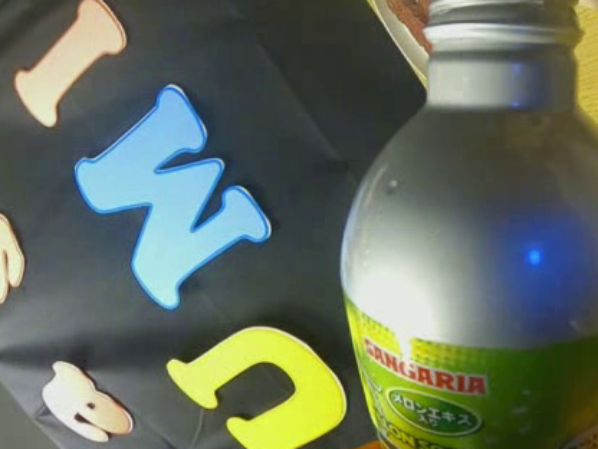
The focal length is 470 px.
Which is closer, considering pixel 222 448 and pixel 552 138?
pixel 552 138

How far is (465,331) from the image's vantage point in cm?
6.9

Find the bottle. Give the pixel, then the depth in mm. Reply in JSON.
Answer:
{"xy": [496, 297], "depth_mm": 66}

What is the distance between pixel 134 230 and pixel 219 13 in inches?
17.90

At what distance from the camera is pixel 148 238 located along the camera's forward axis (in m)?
0.855

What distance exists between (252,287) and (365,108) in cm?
39.5

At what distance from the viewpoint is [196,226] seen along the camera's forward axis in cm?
83.5

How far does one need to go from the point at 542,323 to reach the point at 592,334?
1.1 cm

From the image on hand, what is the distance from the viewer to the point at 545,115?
0.236ft

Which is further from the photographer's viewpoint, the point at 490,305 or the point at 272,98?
the point at 272,98

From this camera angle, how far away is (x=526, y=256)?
0.064m

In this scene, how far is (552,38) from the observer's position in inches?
2.66

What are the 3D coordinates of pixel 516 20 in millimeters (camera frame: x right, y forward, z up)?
(33, 67, 41)

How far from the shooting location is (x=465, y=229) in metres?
0.069

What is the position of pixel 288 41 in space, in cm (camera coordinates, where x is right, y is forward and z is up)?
(-4.5, 75.3, 34.8)

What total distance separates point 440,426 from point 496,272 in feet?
0.134

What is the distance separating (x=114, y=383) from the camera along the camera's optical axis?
933 mm

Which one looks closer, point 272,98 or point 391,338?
point 391,338
